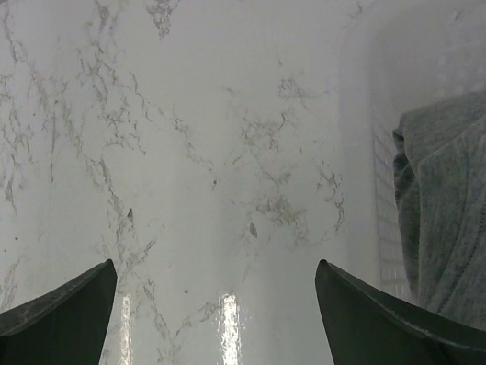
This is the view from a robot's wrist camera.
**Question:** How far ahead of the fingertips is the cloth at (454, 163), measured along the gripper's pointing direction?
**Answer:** The approach depth from the fingertips to the cloth at (454, 163) is about 3.5 cm.

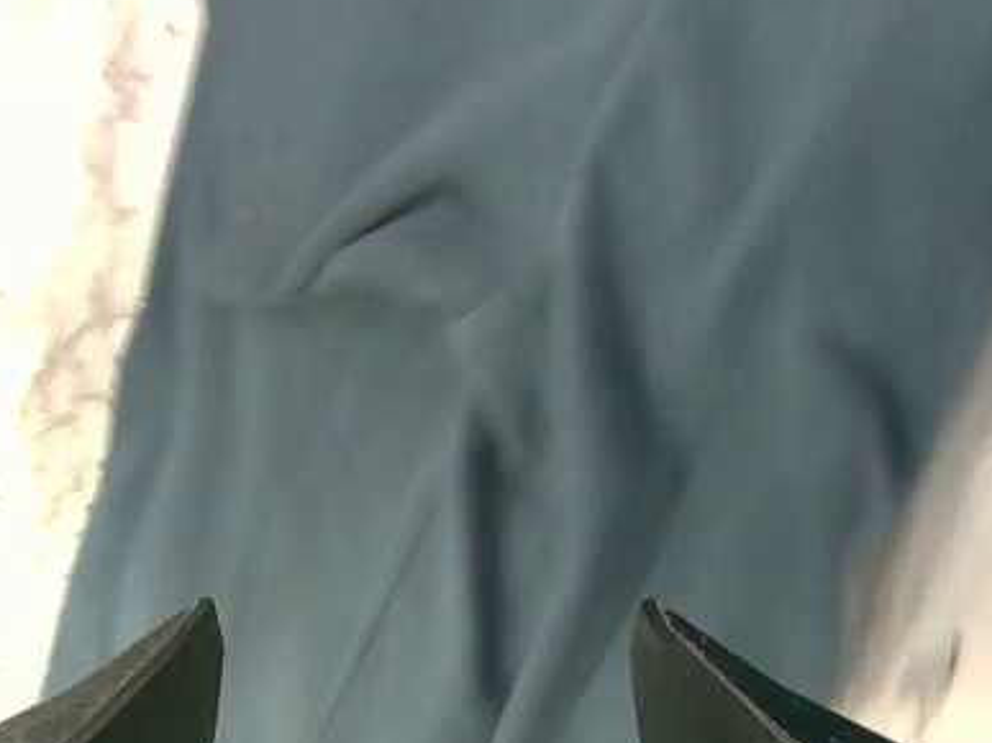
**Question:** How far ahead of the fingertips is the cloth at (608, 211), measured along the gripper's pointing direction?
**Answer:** The approach depth from the fingertips to the cloth at (608, 211) is about 9.2 cm.

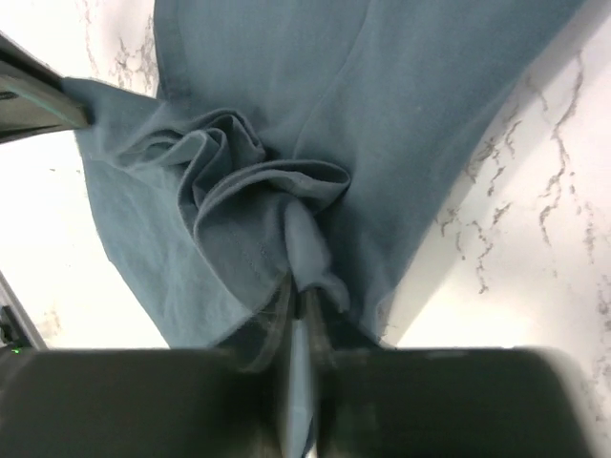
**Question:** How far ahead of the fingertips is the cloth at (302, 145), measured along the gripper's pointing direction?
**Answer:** The approach depth from the fingertips to the cloth at (302, 145) is about 7.8 cm.

